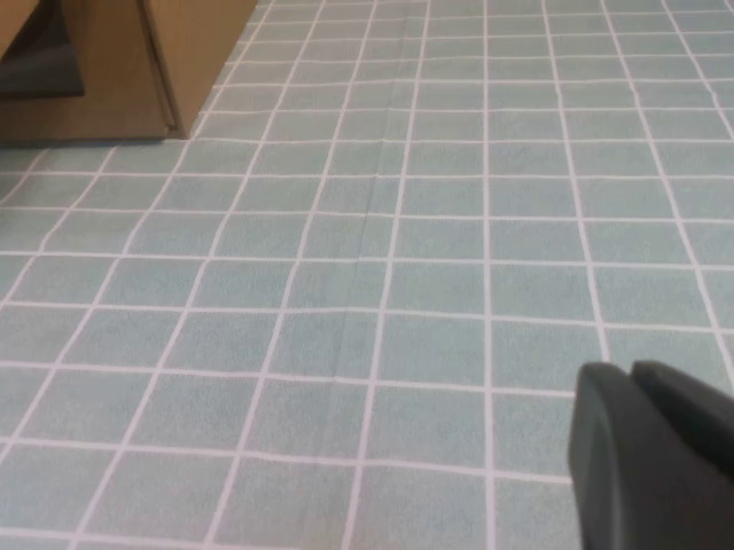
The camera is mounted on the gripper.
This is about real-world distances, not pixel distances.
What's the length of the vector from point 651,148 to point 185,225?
approximately 277mm

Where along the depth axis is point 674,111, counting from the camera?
approximately 446mm

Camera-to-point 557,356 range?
approximately 296mm

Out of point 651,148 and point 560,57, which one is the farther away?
point 560,57

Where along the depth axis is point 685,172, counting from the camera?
approximately 394mm

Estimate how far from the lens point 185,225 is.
approximately 389mm

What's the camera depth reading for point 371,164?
approximately 424mm

